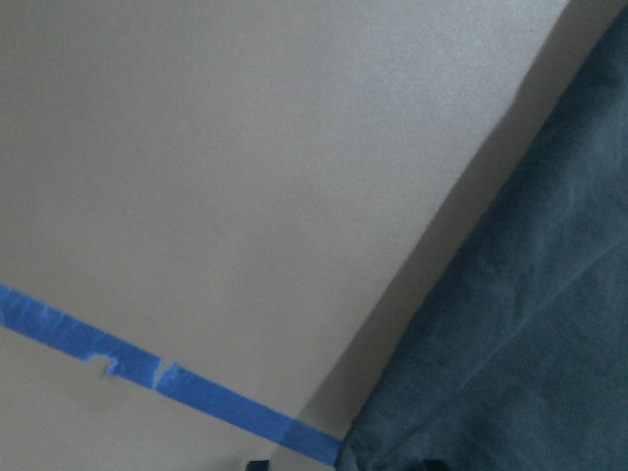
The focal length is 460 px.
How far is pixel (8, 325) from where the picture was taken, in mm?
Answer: It's 123 mm away.
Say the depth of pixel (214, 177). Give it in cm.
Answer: Estimated at 13.5 cm.
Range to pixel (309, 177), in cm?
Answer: Estimated at 14.5 cm.
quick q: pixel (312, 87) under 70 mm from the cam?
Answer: no
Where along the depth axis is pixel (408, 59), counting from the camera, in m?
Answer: Depth: 0.150 m.
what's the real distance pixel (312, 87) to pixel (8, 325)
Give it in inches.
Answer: About 4.3 in, straight-line.
